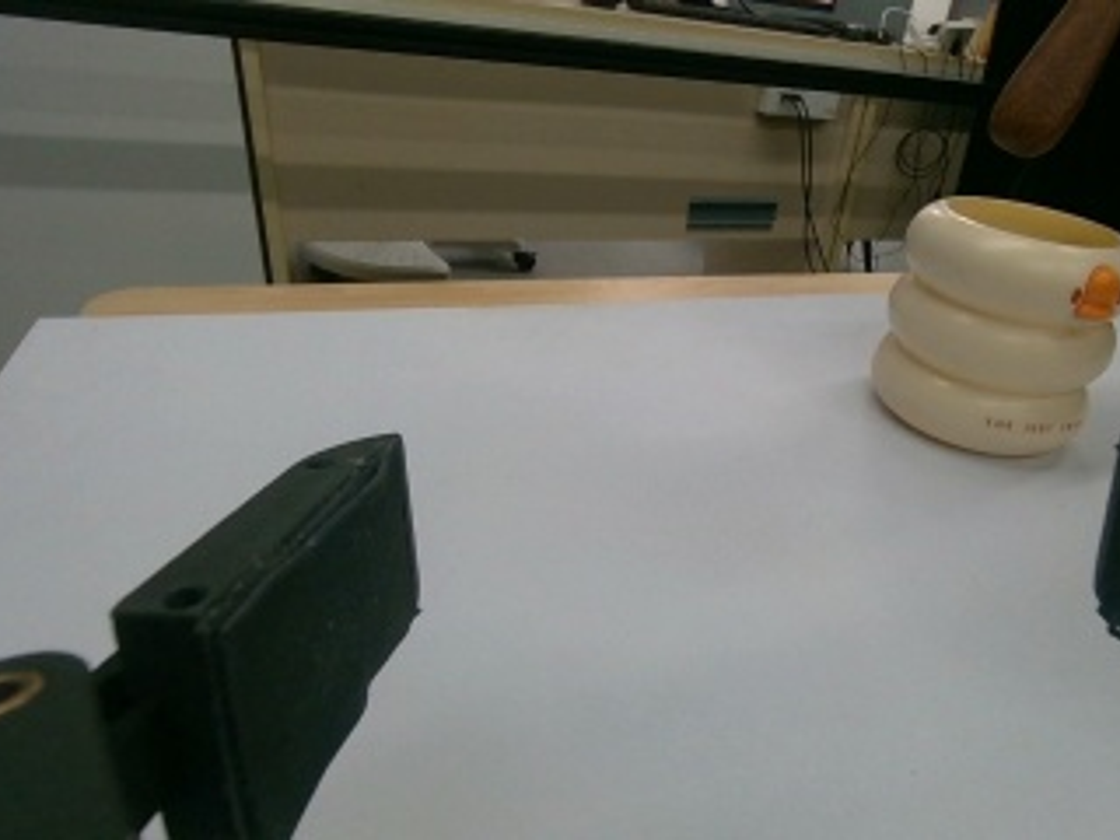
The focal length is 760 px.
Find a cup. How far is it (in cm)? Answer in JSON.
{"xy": [1002, 327], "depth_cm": 31.9}
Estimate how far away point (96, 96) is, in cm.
108.6
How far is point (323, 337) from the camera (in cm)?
37.0
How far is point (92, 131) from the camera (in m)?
1.103
